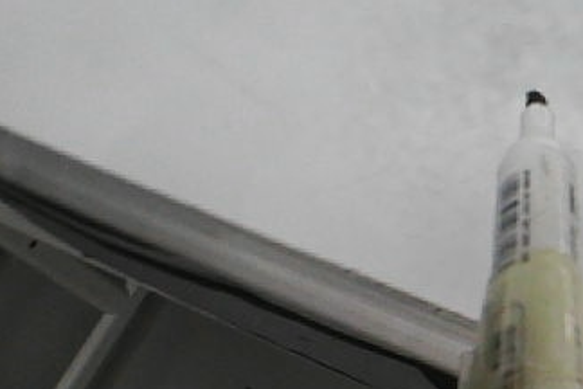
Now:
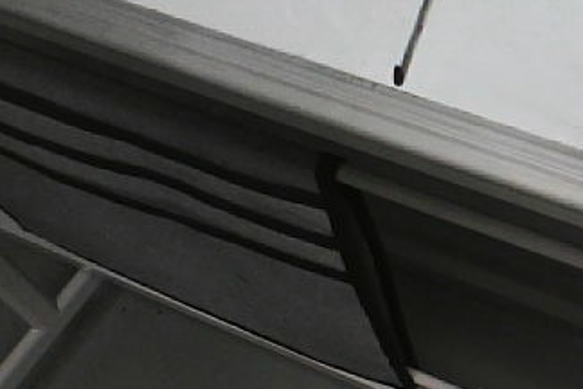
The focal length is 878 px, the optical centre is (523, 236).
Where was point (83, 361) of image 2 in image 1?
[157, 338]
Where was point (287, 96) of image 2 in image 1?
[341, 318]
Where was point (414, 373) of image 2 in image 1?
out of view
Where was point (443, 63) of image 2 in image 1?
hidden
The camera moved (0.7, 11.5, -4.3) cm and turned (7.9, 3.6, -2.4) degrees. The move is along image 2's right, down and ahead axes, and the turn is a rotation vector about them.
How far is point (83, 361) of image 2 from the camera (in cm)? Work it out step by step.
Same point in image 1: (157, 338)
Lens distortion: small
Corrected for the turn = (157, 338) rotated by (-7.9, -3.6, 2.4) degrees = (73, 451)
Shift in y = 451 - 361 = 90 px
Pixels from centre = 451 - 236 = 215 px
Depth = (focal length · move down - pixels from centre · move ahead) / shift = (878 · 11.5 - 215 · (-4.3)) / 90 = (10097 - (-924.5)) / 90 = 11021.5 / 90 = 122.5 cm
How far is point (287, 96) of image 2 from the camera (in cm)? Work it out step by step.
Same point in image 1: (341, 318)
Lens distortion: small
Corrected for the turn = (341, 318) rotated by (-7.9, -3.6, 2.4) degrees = (272, 436)
Shift in y = 436 - 96 = 340 px
Pixels from centre = 436 - 236 = 200 px
Depth = (focal length · move down - pixels from centre · move ahead) / shift = (878 · 11.5 - 200 · (-4.3)) / 340 = (10097 - (-860)) / 340 = 10957 / 340 = 32.2 cm
